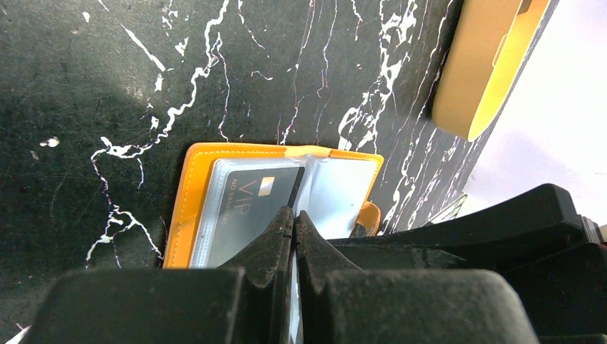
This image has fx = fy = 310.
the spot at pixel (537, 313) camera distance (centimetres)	13
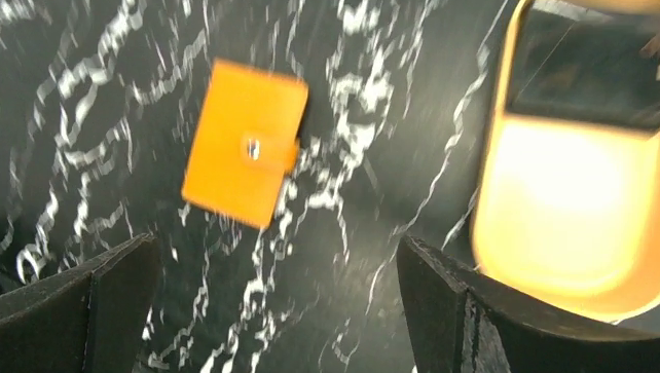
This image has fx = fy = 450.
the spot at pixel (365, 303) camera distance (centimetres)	32
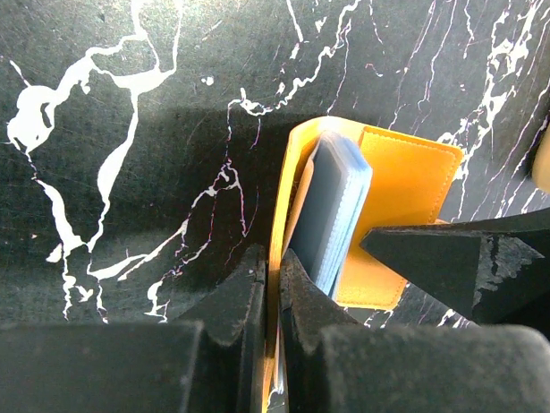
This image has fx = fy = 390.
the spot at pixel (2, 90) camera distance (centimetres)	11
